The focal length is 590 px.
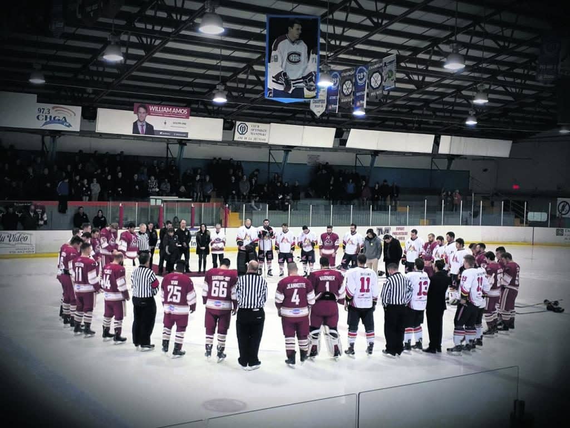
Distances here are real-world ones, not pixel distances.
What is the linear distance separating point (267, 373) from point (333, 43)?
13.4m

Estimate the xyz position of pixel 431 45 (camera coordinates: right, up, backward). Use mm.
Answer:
(5010, 5752, -20016)

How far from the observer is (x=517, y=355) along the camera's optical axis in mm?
9102

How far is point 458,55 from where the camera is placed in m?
14.3

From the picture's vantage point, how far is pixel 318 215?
24.6 m

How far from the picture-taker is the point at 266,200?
2761 cm

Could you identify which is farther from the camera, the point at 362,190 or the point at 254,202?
the point at 362,190

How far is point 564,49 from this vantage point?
48.3 ft

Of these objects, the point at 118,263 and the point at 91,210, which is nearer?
the point at 118,263

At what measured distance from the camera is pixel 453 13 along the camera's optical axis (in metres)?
17.8

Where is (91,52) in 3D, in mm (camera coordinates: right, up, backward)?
(-6295, 5248, -19016)

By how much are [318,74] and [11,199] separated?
1354cm

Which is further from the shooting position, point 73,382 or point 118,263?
point 118,263

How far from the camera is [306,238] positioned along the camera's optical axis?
52.4 feet

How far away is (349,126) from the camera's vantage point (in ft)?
95.6

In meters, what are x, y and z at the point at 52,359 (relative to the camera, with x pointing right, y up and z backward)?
(-3.30, -2.06, -8.31)

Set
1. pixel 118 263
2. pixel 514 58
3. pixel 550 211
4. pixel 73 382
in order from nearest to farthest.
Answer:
pixel 73 382 < pixel 118 263 < pixel 514 58 < pixel 550 211

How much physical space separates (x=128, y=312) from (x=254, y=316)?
4628mm

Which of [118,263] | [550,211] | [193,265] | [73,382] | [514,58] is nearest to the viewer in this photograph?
[73,382]

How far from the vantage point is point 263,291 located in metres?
7.97

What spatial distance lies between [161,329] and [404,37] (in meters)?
13.6

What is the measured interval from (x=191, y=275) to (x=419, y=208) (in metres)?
13.9

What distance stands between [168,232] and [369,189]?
1754 centimetres
